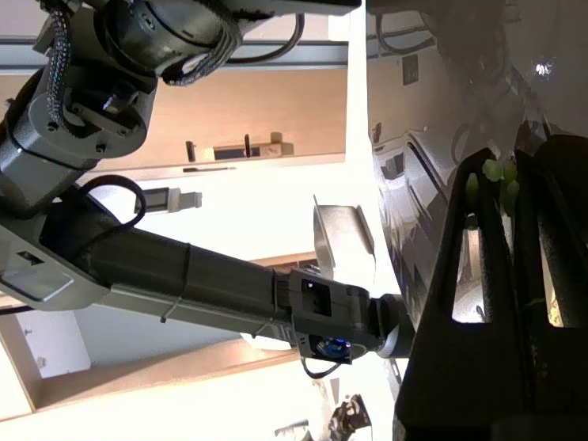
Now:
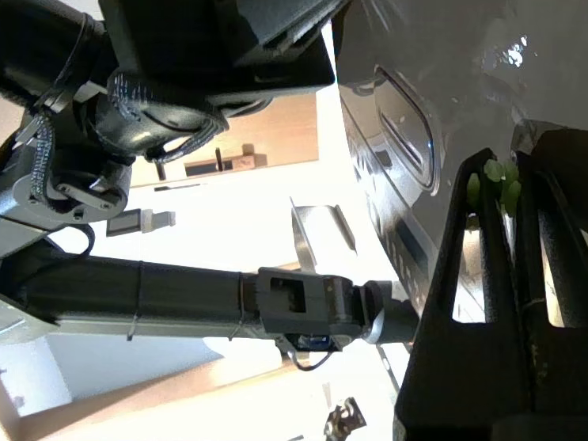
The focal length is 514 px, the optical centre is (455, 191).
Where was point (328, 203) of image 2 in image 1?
[350, 203]
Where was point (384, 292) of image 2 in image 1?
[400, 307]
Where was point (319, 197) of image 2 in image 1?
[341, 196]
